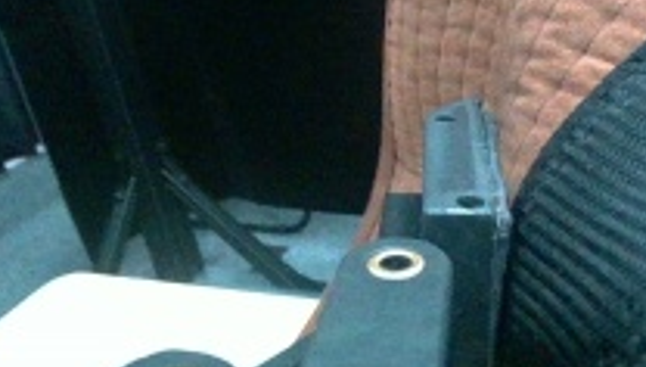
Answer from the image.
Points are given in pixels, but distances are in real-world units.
Euclidean the spot at pixel (181,206)–the spot at pixel (607,153):
165 cm.
the spot at pixel (607,153) range from camera:
7 cm.
camera range to the spot at pixel (265,144):
173 cm.
real distance the spot at pixel (420,287) to the spot at pixel (327,213):
174 cm.
the spot at pixel (327,213) distance from viewpoint:
181 cm.
the spot at pixel (619,88) distance to camera:
7 cm.
the spot at pixel (619,88) ↔ the spot at pixel (355,82) distance:
147 cm.
